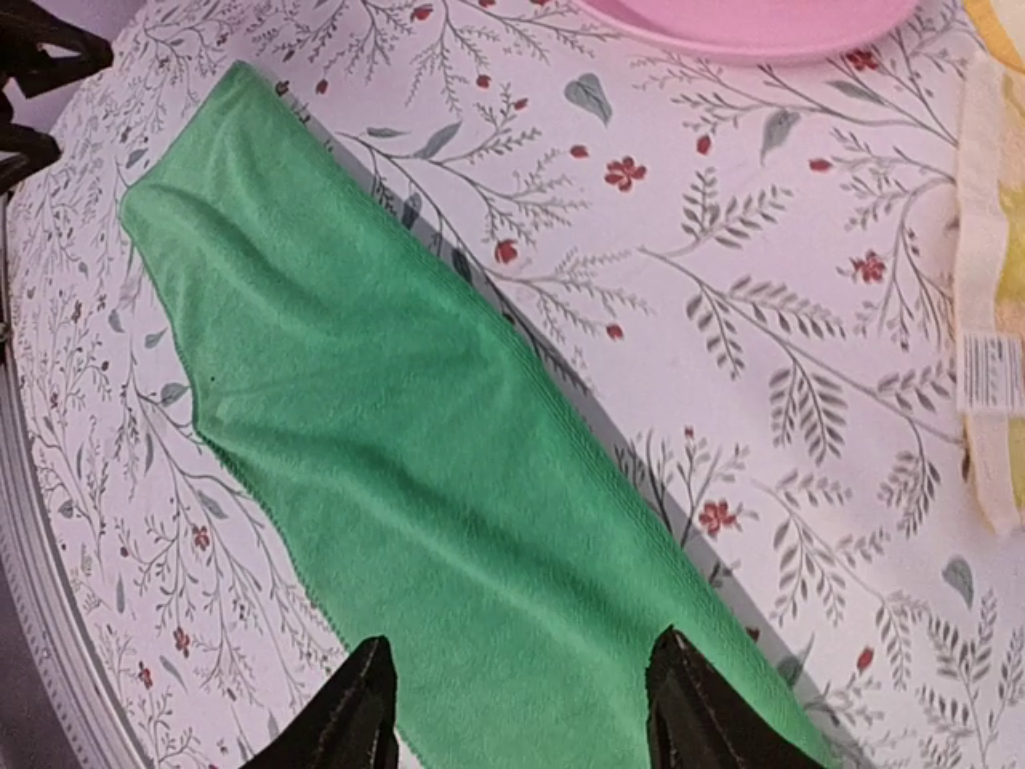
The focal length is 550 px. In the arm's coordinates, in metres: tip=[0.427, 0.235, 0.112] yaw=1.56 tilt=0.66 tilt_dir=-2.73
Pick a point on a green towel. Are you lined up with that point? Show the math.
Green towel: at (457, 521)
Spot straight below the gripper: (606, 565)
Error right in the picture: about -0.059 m
Error up in the picture: about 0.016 m
Picture right, in the arm's axes = (cos(yaw), sin(yaw)) = (cos(1.56), sin(1.56)) = (0.011, 1.000)
Picture up, in the arm's axes = (-sin(yaw), cos(yaw)) = (-1.000, 0.011)
Move = error right * picture right + error up * picture up = -0.059 * (0.011, 1.000) + 0.016 * (-1.000, 0.011) = (-0.017, -0.059) m
Target = tip + move = (0.427, 0.235) + (-0.017, -0.059) = (0.410, 0.176) m
Length of the move = sqrt((-0.017)^2 + (-0.059)^2) = 0.061 m
Lined up (within 0.02 m)? 0.061 >= 0.02, so no
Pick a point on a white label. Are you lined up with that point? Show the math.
White label: at (990, 377)
Spot straight below the gripper: (606, 565)
Error right in the picture: about 0.154 m
Error up in the picture: about 0.059 m
Picture right, in the arm's axes = (cos(yaw), sin(yaw)) = (cos(1.56), sin(1.56)) = (0.011, 1.000)
Picture up, in the arm's axes = (-sin(yaw), cos(yaw)) = (-1.000, 0.011)
Move = error right * picture right + error up * picture up = 0.154 * (0.011, 1.000) + 0.059 * (-1.000, 0.011) = (-0.057, 0.155) m
Target = tip + move = (0.427, 0.235) + (-0.057, 0.155) = (0.370, 0.390) m
Length of the move = sqrt((-0.057)^2 + 0.155^2) = 0.165 m
Lined up (within 0.02 m)? 0.165 >= 0.02, so no
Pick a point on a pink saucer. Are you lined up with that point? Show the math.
Pink saucer: at (727, 31)
Spot straight below the gripper: (606, 565)
Error right in the picture: about 0.073 m
Error up in the picture: about 0.226 m
Picture right, in the arm's axes = (cos(yaw), sin(yaw)) = (cos(1.56), sin(1.56)) = (0.011, 1.000)
Picture up, in the arm's axes = (-sin(yaw), cos(yaw)) = (-1.000, 0.011)
Move = error right * picture right + error up * picture up = 0.073 * (0.011, 1.000) + 0.226 * (-1.000, 0.011) = (-0.225, 0.075) m
Target = tip + move = (0.427, 0.235) + (-0.225, 0.075) = (0.202, 0.310) m
Length of the move = sqrt((-0.225)^2 + 0.075^2) = 0.237 m
Lined up (within 0.02 m)? 0.237 >= 0.02, so no
